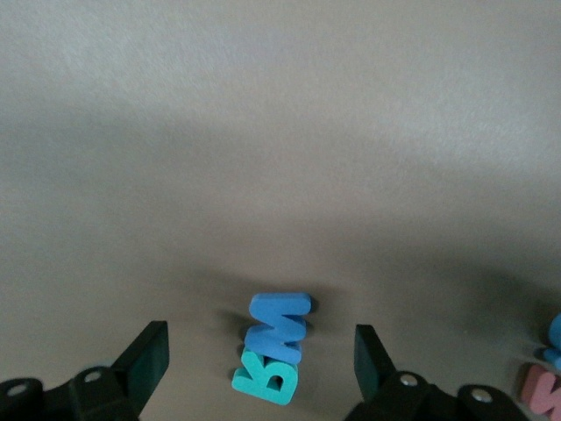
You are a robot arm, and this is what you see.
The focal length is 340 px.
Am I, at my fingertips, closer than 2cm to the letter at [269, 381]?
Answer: nope
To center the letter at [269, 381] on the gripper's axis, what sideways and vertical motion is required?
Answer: right 0.3cm, down 3.4cm
